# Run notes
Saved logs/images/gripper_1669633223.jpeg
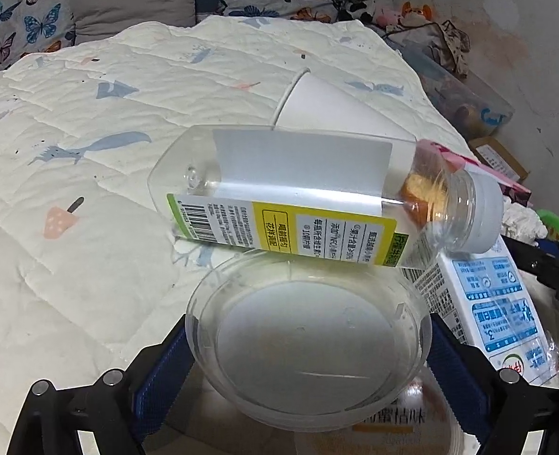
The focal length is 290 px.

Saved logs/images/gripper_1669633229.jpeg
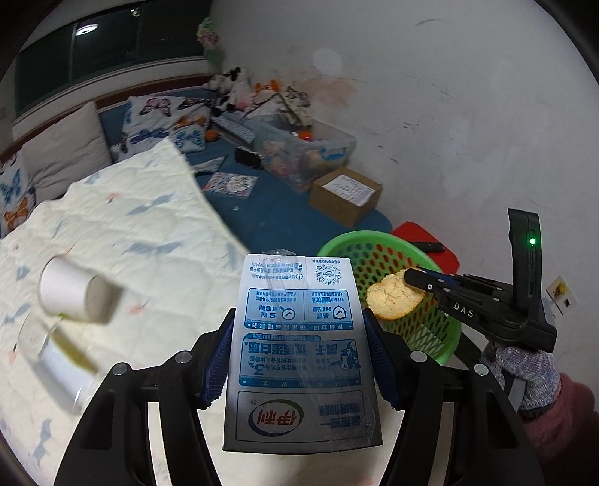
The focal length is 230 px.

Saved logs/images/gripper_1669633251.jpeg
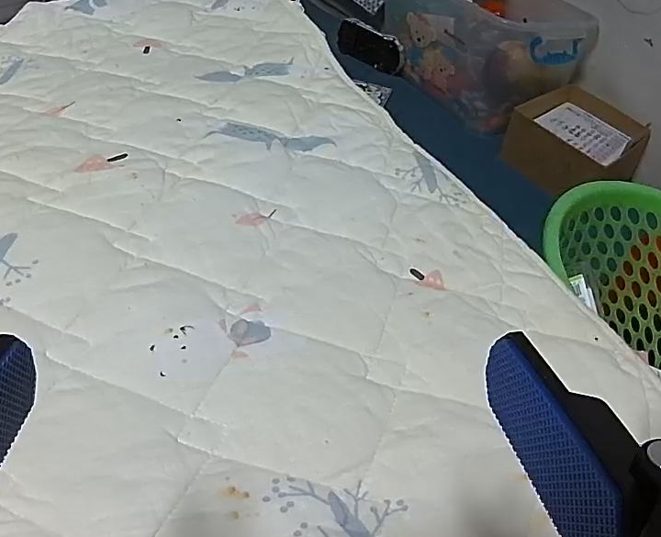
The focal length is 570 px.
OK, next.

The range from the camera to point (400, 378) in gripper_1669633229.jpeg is 67 mm.
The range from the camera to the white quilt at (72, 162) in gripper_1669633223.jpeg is 171 mm.
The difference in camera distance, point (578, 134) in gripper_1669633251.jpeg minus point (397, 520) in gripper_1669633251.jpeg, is 791 mm.
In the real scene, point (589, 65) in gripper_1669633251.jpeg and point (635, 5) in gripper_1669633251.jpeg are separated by 180 mm, point to point.
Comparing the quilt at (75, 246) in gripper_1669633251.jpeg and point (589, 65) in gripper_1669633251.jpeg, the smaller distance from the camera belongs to the quilt at (75, 246) in gripper_1669633251.jpeg.
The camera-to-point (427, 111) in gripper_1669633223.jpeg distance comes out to 320 mm.
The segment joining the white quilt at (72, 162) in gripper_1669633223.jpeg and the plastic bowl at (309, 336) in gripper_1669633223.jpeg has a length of 198 mm.
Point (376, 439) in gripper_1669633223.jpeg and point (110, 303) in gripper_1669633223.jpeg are 135 mm apart.
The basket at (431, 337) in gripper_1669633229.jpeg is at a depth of 351 mm.
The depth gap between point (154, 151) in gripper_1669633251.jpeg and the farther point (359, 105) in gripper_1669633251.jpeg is 82 mm.
